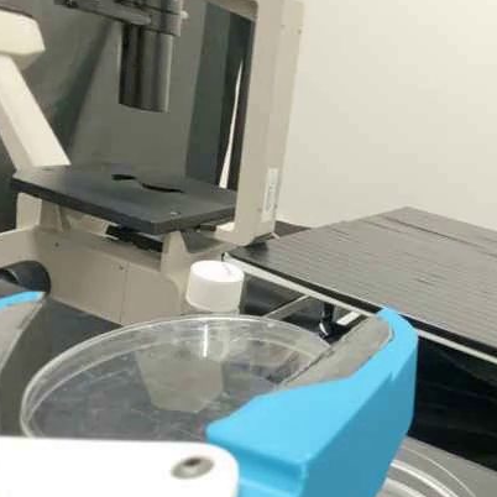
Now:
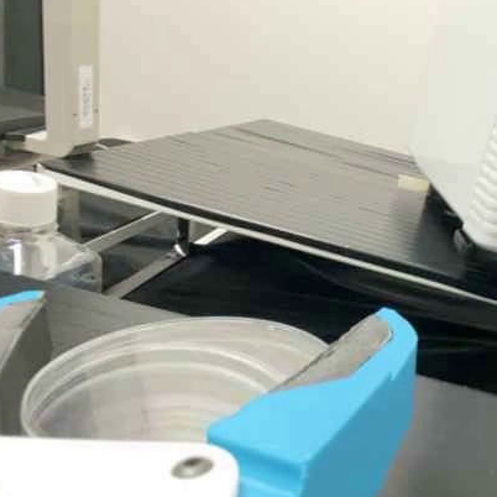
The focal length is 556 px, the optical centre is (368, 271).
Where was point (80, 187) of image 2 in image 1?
[255, 273]
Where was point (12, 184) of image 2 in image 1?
[210, 274]
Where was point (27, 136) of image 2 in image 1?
[218, 227]
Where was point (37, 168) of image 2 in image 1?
[224, 257]
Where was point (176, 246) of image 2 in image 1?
[320, 325]
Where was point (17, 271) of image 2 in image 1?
[204, 352]
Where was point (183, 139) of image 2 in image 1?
[341, 228]
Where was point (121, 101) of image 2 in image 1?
[280, 188]
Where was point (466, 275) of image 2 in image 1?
out of view
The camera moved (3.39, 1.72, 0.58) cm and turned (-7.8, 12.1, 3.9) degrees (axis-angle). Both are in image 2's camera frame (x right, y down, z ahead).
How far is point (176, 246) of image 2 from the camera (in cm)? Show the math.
Match in image 1: (320, 325)
Lens distortion: small
Without the rotation = (320, 325) rotated by (7.8, -12.1, -3.9) degrees = (199, 257)
Shift in x = 199 - 176 = 23 px
Pixels from centre = 199 - 368 = -169 px
Depth = (focal length * move right - pixels from centre * move ahead) / shift = (556 * 3.39 - (-169) * 0.58) / 23 = (1884.84 - (-98.02)) / 23 = 1982.86 / 23 = 86.2 cm
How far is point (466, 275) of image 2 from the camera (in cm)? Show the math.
Match in image 1: out of view, so can't triangulate
Depth by eye ≈ 45.5 cm
